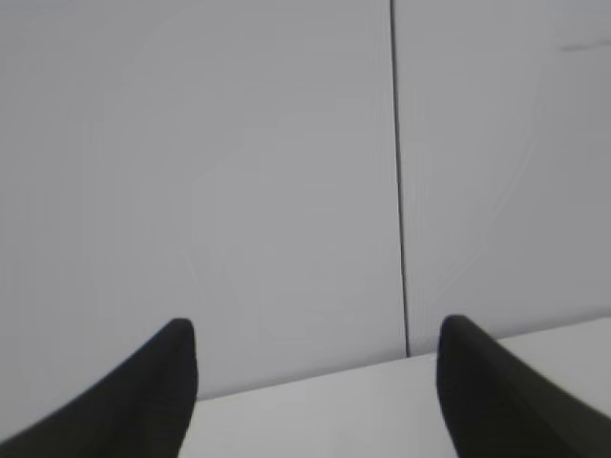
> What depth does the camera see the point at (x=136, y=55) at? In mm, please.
277 millimeters
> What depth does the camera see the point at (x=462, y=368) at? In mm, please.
101 millimeters
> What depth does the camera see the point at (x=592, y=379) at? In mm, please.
332 millimeters
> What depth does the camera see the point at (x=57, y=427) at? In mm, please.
74 millimeters
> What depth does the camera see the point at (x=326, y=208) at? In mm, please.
339 millimeters
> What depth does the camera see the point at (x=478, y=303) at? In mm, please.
403 millimeters
